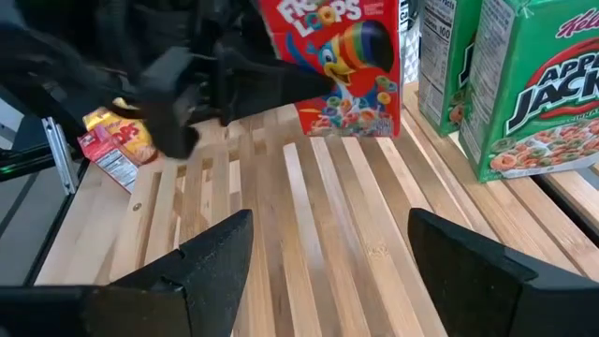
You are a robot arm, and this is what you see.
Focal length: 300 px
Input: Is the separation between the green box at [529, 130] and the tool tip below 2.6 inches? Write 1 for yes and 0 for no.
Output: 0
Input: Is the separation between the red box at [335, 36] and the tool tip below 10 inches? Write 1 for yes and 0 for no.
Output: 1
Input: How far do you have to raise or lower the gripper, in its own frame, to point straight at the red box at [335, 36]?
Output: up 2.6 inches
